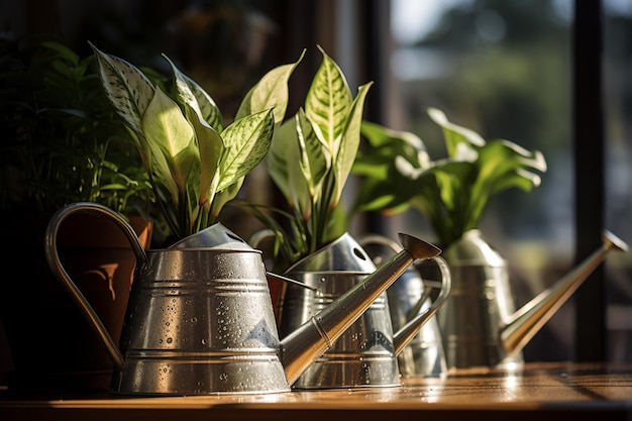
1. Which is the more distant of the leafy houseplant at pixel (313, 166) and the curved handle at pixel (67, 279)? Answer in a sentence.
For the leafy houseplant at pixel (313, 166) versus the curved handle at pixel (67, 279), the deeper object is the leafy houseplant.
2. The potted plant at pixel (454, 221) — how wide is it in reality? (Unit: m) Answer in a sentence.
The real-world width of the potted plant at pixel (454, 221) is close to 0.25 m.
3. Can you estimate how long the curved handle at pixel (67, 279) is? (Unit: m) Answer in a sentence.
Along its longest axis, the curved handle at pixel (67, 279) measures 0.16 m.
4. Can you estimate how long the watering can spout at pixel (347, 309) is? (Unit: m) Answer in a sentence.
The longest measurement of the watering can spout at pixel (347, 309) is around 0.18 m.
